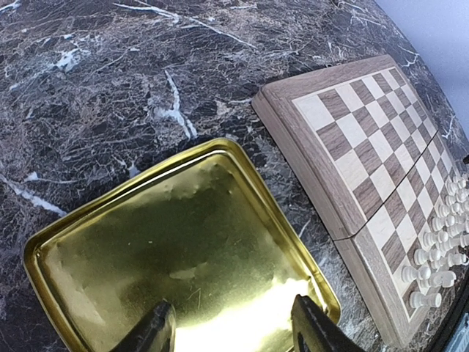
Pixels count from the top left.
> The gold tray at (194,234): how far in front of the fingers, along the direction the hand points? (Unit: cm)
Approximately 7.4 centimetres
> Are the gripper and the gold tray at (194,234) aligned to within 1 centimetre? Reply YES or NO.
NO
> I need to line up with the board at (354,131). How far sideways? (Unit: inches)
Right 4.6 inches
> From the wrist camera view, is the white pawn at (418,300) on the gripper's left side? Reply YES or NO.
NO
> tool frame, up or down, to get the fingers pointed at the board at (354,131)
Up
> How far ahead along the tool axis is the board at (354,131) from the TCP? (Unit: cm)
Approximately 15.4 centimetres
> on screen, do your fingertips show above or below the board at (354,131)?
Below
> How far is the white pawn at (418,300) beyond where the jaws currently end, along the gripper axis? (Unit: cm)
Approximately 4.7 centimetres
